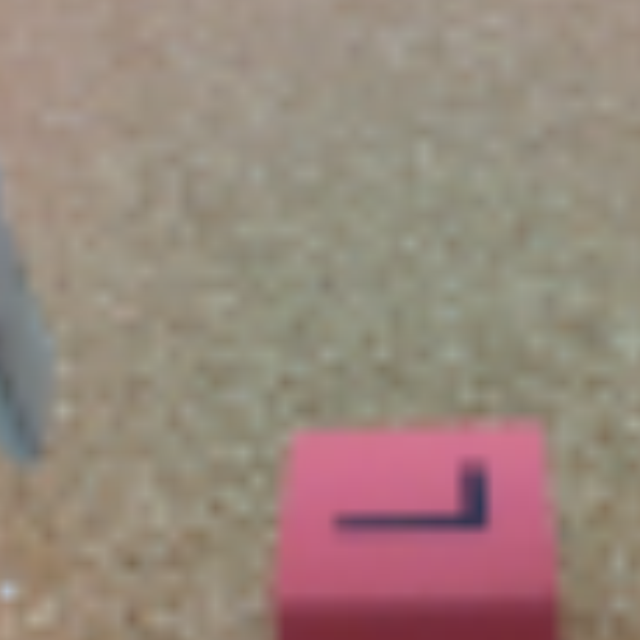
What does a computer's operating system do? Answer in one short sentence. It manages the computer's hardware and lets other programs run.
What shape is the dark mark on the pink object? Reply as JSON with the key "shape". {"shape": "L-shaped"}
Depth reading at the spot at pixel (x=619, y=173)? Reply in plain English. The camera is separated from the spot at pixel (x=619, y=173) by 0.310 m.
Along the viewing direction, how far away is the pink block located at (x=410, y=591)? Reply in plain English. The pink block located at (x=410, y=591) lies at roughly 0.176 m from the camera.
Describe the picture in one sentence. A blurry close-up shows a pink block with a dark L-shaped mark on a speckled tan surface, with part of a grey-blue object at the left edge.
What depth would a depth sensor at the camera report for the spot at pixel (x=493, y=76)? Reply in plain English. The estimated depth of the spot at pixel (x=493, y=76) from the camera is 0.349 m.
At what distance from the camera does the spot at pixel (x=285, y=591) appear? Reply in plain English. The z-distance from the camera to the spot at pixel (x=285, y=591) is 0.178 m.
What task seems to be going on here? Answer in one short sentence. The camera seems to be positioned over a block, perhaps to pick it up or place it.
